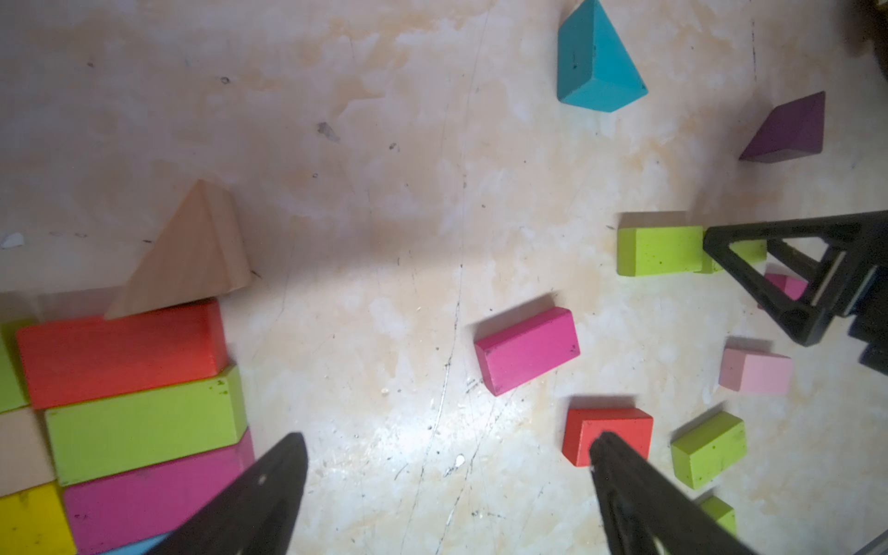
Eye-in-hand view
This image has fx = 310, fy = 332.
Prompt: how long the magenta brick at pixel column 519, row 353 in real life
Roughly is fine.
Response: about 6 cm

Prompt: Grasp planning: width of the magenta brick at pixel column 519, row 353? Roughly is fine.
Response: about 3 cm

